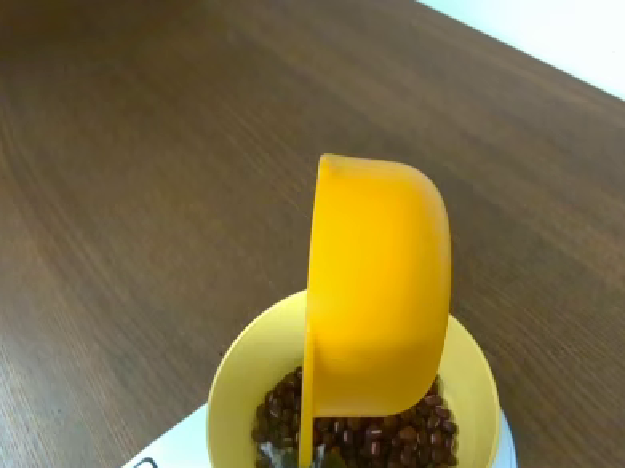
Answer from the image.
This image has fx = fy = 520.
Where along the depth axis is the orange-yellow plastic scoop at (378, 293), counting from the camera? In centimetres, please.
The orange-yellow plastic scoop at (378, 293) sits about 10.1 centimetres away.
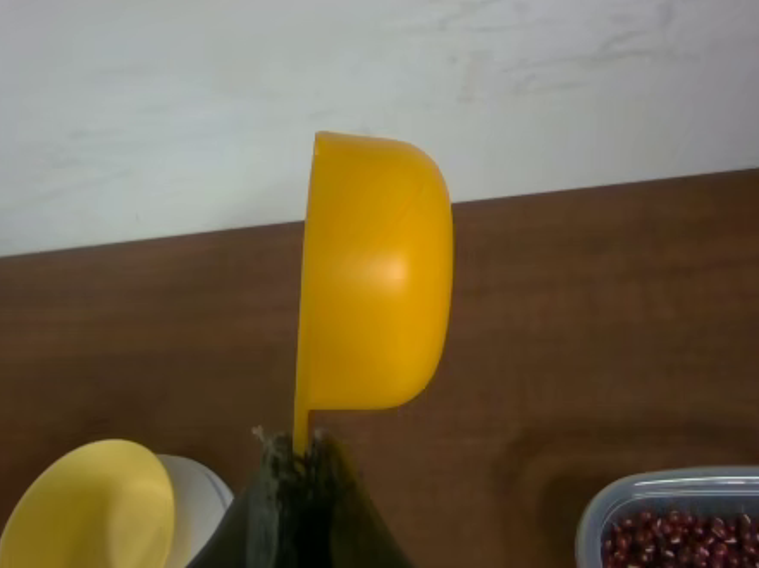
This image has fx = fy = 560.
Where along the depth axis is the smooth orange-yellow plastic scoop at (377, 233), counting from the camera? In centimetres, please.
The smooth orange-yellow plastic scoop at (377, 233) sits about 9.8 centimetres away.
